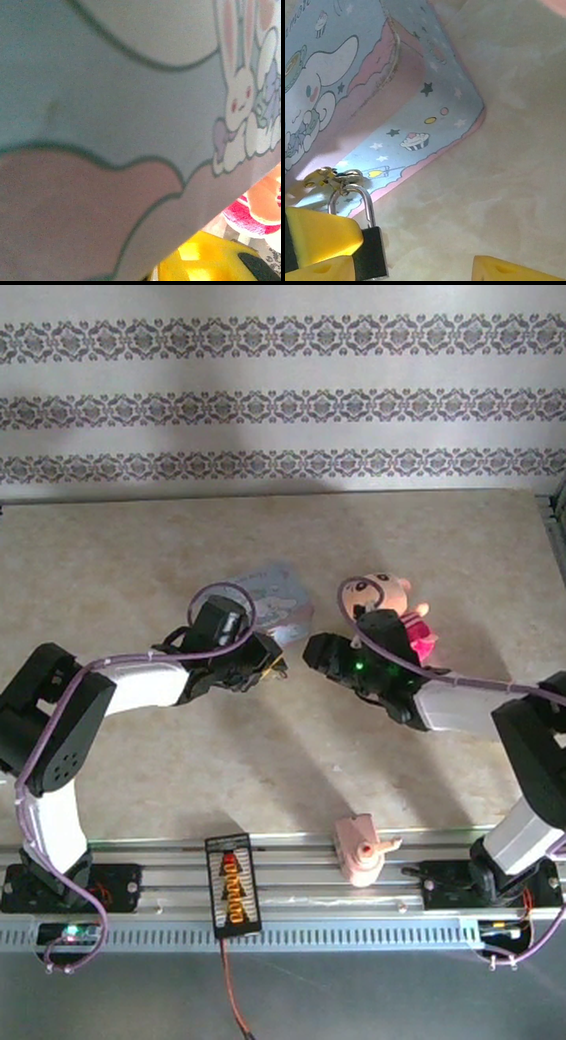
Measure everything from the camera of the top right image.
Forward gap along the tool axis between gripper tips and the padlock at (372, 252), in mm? Approx. 41 millimeters
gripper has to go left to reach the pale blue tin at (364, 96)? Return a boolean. True
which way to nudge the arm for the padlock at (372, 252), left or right Left
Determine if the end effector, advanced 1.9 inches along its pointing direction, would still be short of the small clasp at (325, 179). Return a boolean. True
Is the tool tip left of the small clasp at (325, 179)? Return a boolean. False
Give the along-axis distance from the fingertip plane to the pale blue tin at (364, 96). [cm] Approx. 5.1 centimeters
